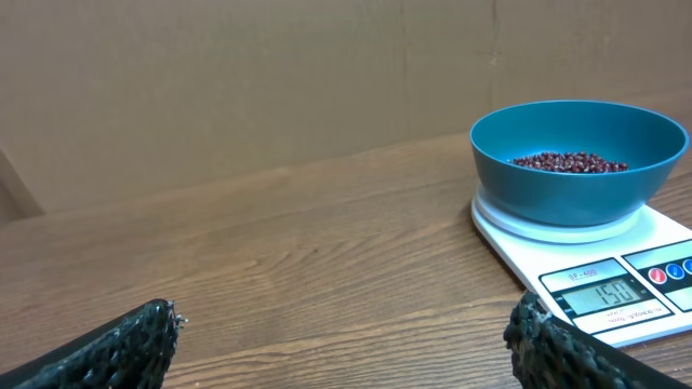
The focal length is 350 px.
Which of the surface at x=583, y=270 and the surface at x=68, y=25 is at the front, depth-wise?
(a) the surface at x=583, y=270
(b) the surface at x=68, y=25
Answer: a
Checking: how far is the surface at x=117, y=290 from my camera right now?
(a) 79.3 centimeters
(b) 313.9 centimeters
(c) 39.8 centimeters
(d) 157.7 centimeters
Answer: c
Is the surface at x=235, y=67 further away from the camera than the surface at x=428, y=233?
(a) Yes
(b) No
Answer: a
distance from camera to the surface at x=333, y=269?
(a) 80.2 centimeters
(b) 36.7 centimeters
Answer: b
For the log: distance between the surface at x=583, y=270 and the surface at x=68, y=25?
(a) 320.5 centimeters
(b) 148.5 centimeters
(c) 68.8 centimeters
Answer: c
